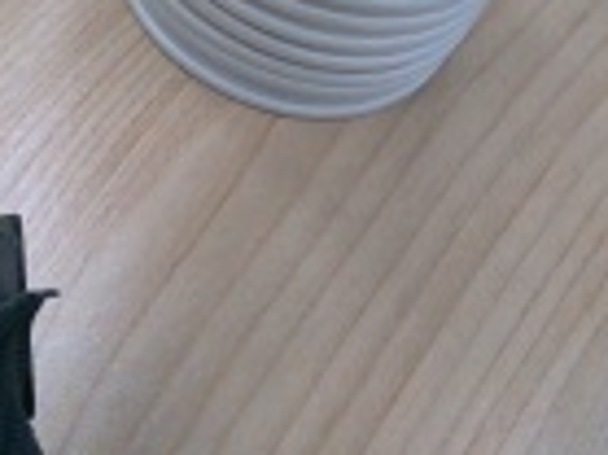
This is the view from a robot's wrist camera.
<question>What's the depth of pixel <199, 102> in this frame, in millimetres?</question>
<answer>I'd say 175 millimetres.</answer>
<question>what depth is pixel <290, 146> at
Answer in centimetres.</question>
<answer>Looks like 17.6 centimetres.</answer>
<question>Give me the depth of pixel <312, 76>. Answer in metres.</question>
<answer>I'd estimate 0.168 metres.</answer>
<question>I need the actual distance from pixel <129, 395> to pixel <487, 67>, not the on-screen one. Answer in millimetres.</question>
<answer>roughly 102 millimetres</answer>
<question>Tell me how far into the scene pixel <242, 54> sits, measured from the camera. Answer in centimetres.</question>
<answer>The depth is 16.6 centimetres.</answer>
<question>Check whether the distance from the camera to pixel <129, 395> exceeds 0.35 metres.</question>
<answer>no</answer>
